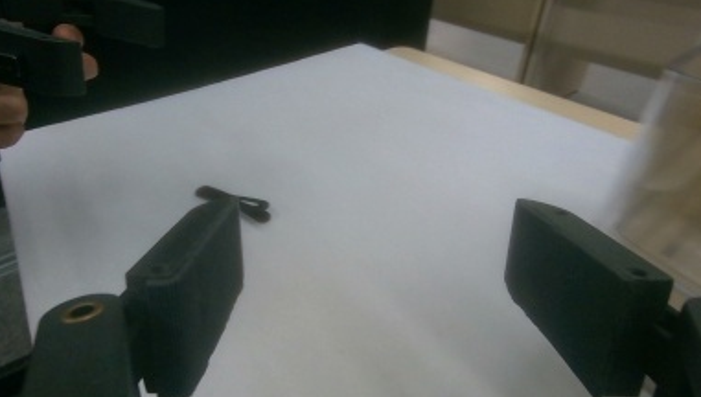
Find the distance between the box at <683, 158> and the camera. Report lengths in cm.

About 15.6 cm.

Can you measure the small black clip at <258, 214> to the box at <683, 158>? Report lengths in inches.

Somewhere around 10.0 in.

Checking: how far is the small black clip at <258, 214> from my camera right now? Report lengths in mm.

Around 312 mm.

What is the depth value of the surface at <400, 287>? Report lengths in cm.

About 26.2 cm from the camera.

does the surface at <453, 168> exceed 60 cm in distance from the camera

nope

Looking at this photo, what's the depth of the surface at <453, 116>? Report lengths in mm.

Around 453 mm.

